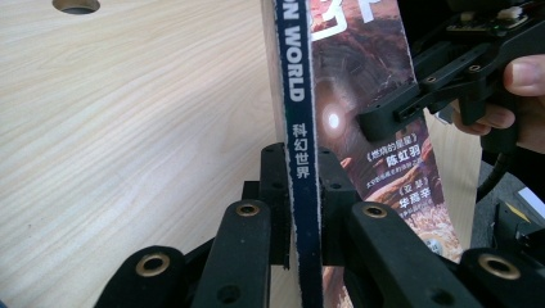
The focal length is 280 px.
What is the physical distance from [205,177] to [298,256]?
18.1 centimetres

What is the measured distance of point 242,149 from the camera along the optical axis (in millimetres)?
270

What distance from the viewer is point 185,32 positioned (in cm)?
36.3

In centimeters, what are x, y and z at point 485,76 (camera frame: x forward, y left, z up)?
(16.0, -12.3, 4.5)

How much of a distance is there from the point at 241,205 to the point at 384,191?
135 millimetres

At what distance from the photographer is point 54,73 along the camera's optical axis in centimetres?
27.0

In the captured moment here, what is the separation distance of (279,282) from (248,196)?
13.9 cm

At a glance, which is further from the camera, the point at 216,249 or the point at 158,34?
the point at 158,34

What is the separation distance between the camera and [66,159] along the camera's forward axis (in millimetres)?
220

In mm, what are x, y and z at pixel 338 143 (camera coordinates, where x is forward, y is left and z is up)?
(173, -41, 7)

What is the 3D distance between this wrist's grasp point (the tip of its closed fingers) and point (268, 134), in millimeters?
180

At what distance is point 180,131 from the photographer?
0.265 metres

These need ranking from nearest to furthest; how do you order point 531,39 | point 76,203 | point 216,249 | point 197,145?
point 216,249 < point 531,39 < point 76,203 < point 197,145

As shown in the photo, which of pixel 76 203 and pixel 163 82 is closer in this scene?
pixel 76 203

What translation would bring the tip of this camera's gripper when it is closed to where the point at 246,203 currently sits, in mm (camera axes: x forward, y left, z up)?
(-36, 17, -6)

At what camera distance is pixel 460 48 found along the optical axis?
0.637 feet

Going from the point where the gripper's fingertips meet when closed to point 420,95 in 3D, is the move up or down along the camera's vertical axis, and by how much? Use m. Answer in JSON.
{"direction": "up", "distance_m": 0.044}

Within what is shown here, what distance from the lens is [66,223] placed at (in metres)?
0.192

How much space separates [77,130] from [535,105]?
0.356m

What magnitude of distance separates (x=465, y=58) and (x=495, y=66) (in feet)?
0.056

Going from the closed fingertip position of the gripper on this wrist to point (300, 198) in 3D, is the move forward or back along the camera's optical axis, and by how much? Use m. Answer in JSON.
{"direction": "back", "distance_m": 0.046}

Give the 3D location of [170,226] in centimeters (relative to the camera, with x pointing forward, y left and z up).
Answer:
(20.9, 7.7, -5.4)

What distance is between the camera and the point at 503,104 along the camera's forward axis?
0.199 meters

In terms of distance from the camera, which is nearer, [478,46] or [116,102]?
[478,46]

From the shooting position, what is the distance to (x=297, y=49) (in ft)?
0.184

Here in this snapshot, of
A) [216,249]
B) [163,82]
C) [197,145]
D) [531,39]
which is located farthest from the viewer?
[163,82]

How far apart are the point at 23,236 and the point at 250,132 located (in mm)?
190
